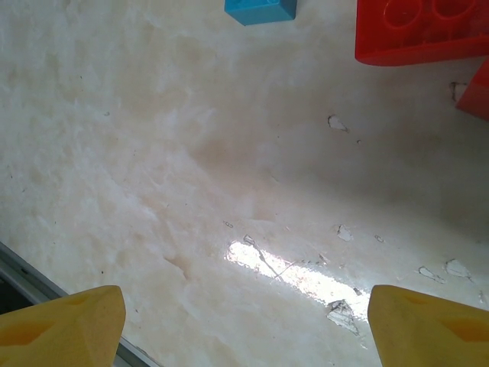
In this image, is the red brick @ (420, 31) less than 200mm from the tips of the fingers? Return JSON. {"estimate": true}
